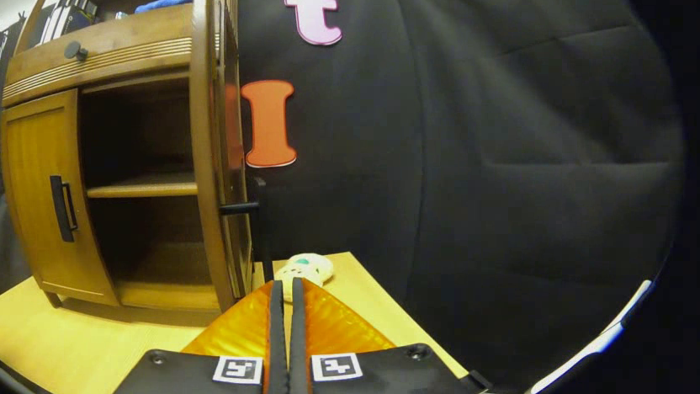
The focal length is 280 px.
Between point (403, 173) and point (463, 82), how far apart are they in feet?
1.396

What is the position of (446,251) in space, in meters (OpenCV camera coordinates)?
(0.348, 0.219, 0.900)

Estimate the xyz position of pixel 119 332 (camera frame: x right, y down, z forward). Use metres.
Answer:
(-0.482, 0.391, 0.370)

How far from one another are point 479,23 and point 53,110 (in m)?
1.187

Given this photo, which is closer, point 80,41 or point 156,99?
point 80,41

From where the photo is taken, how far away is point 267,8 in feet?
2.232

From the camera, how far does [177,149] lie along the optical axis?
63.6 cm

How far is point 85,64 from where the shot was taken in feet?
0.782

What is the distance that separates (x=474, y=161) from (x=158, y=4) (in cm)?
95.9

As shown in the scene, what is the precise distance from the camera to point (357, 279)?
0.768 meters

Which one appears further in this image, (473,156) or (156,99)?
(473,156)

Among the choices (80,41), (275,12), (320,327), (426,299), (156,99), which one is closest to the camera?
(320,327)

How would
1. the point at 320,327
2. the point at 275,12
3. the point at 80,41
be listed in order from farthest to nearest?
1. the point at 275,12
2. the point at 80,41
3. the point at 320,327

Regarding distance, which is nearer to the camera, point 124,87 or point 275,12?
point 124,87

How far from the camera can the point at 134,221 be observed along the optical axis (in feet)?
2.048

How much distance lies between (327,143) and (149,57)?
64.0 centimetres

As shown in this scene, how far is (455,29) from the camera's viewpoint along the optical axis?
0.732 m

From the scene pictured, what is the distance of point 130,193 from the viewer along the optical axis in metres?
0.358

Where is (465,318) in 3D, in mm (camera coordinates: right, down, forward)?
(433, 482, 797)

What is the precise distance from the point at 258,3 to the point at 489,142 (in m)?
0.925

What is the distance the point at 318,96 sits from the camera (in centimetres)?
83.1

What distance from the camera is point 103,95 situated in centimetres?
31.6

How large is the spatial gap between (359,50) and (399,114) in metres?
0.297
